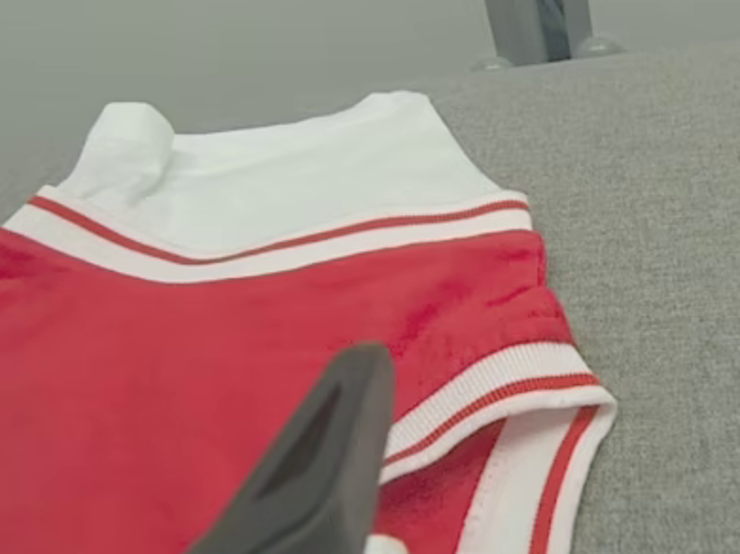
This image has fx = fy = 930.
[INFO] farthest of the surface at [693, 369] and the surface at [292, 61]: the surface at [292, 61]
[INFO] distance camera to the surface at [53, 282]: 285 mm
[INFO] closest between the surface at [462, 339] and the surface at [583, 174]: the surface at [462, 339]
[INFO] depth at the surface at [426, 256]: 244 mm
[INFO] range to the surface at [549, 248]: 253 mm
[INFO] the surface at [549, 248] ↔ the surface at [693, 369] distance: 64 mm
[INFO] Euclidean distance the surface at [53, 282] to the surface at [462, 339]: 131 mm
